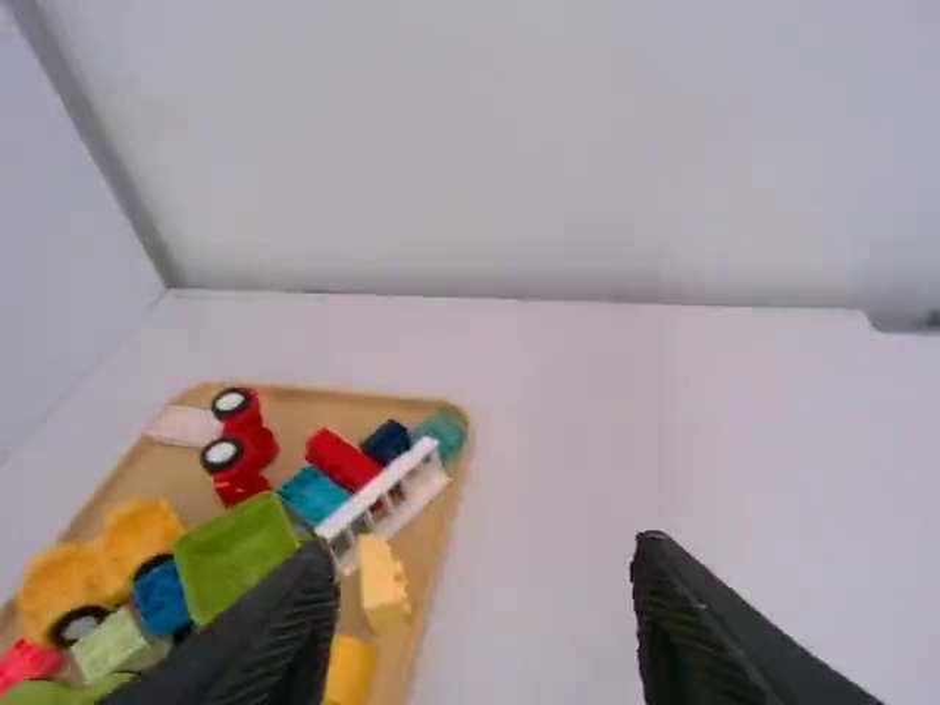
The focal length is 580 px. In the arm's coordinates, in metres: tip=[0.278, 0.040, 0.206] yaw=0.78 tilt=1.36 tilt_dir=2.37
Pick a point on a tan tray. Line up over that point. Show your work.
Tan tray: pixel (154, 476)
Where the gripper would land: below the picture
Gap right in the picture ≈ -0.278 m
Gap up in the picture ≈ 0.234 m
Picture right, in the arm's axes = (cos(yaw), sin(yaw)) = (cos(0.78), sin(0.78)) = (0.711, 0.703)
Picture up, in the arm's axes = (-sin(yaw), cos(yaw)) = (-0.703, 0.711)
Move = gap right × picture right + gap up × picture up = -0.278 × (0.711, 0.703) + 0.234 × (-0.703, 0.711) = (-0.362, -0.029) m
Target = tip + move = (0.278, 0.040) + (-0.362, -0.029) = (-0.084, 0.011) m
Distance to move = √((-0.362)² + (-0.029)²) = 0.363 m
Lined up to begin with (within 0.02 m)? 0.363 ≥ 0.02, so no
